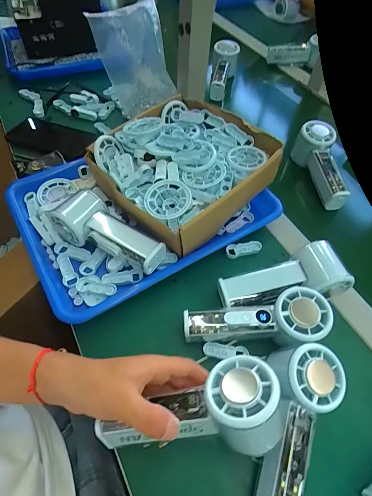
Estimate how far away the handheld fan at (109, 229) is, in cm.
37.6
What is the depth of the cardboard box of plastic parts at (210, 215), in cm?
42.8
